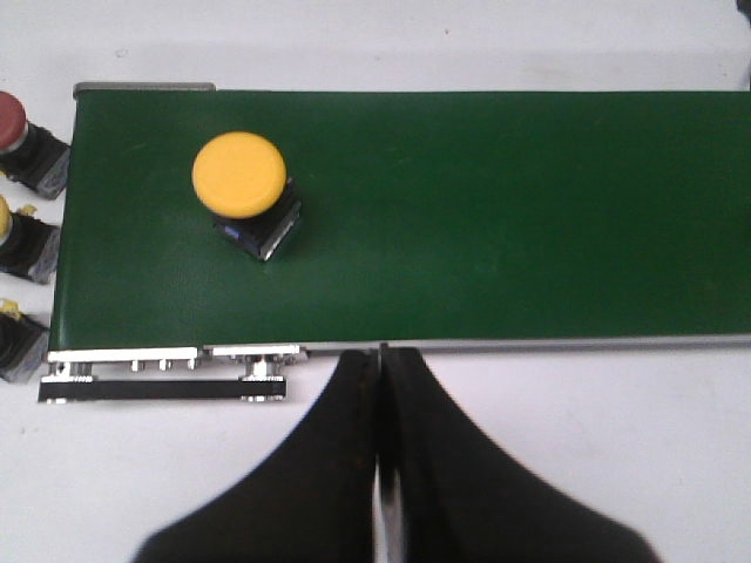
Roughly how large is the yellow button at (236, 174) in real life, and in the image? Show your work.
Physical span ≈ 3.9 cm
Edges: (193, 174), (285, 174)
Span in pixels = 285 - 193 = 92 px
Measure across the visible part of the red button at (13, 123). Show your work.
Physical span ≈ 2.6 cm
Edges: (13, 96), (13, 143)
Span in pixels = 143 - 96 = 47 px
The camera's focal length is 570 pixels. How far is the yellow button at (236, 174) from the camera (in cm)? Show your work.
Depth = focal length · physical span / span in pixels = 570 · 3.9 / 92 = 24.2 cm
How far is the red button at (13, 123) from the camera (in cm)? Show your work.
Depth = focal length · physical span / span in pixels = 570 · 2.6 / 47 = 31.5 cm
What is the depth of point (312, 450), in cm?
7.8
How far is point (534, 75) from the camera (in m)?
0.421
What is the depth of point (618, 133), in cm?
33.7
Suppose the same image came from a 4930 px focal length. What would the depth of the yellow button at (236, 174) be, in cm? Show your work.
Depth = focal length · physical span / span in pixels = 4930 · 3.9 / 92 = 209.0 cm
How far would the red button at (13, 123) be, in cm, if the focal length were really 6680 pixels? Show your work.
Depth = focal length · physical span / span in pixels = 6680 · 2.6 / 47 = 369.5 cm
